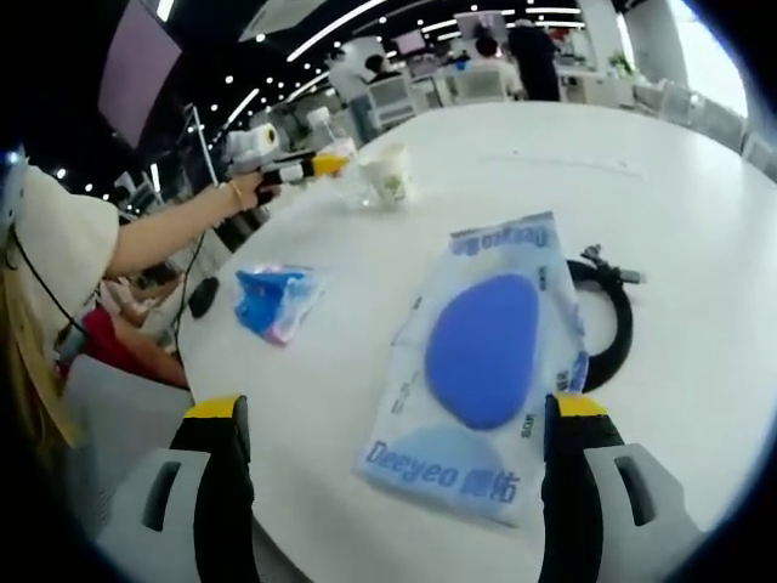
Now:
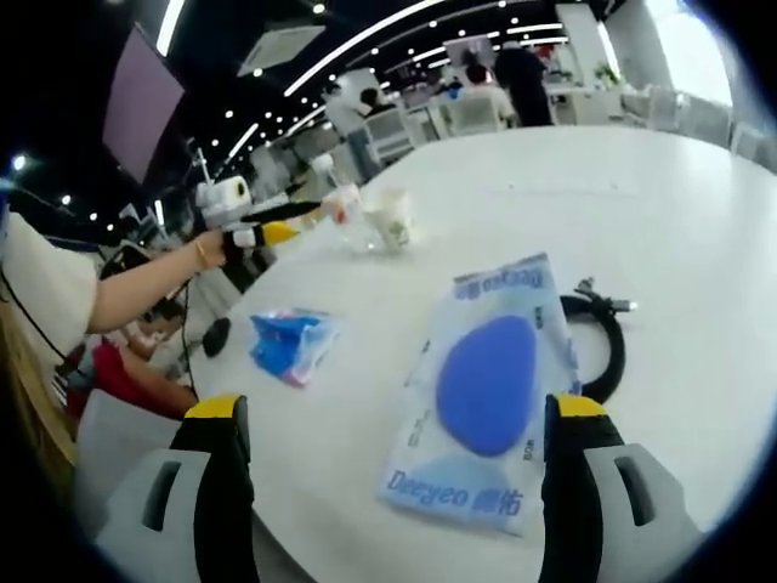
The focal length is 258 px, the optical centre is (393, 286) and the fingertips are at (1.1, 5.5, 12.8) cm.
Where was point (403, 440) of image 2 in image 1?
[387, 406]
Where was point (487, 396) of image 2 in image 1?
[483, 360]
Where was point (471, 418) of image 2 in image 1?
[464, 384]
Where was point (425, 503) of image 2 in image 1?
[407, 481]
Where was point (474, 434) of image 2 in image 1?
[466, 403]
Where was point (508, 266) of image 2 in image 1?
[510, 223]
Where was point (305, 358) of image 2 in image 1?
[288, 314]
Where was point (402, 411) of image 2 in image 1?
[387, 373]
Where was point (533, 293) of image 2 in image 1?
[537, 252]
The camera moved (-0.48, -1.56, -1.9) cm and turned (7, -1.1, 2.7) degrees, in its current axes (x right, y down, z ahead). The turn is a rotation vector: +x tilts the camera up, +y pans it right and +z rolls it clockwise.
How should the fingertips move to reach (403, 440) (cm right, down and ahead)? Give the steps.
Match in image 1: (387, 406)
Lens distortion: too large to triangulate
Estimated depth ≈ 16.6 cm
Right of the camera ≈ 0.7 cm
Down from the camera ≈ 11.3 cm
Offset = (right, down, depth) - fingertips = (0.7, 11.3, 16.6) - (1.1, 5.5, 12.8) = (-0.4, 5.8, 3.8) cm
Between the fingers? no
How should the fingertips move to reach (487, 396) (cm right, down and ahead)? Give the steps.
Match in image 1: (483, 360)
Lens distortion: too large to triangulate
Estimated depth ≈ 16.0 cm
Right of the camera ≈ 6.5 cm
Down from the camera ≈ 7.7 cm
Offset = (right, down, depth) - fingertips = (6.5, 7.7, 16.0) - (1.1, 5.5, 12.8) = (5.4, 2.2, 3.2) cm
Between the fingers? no
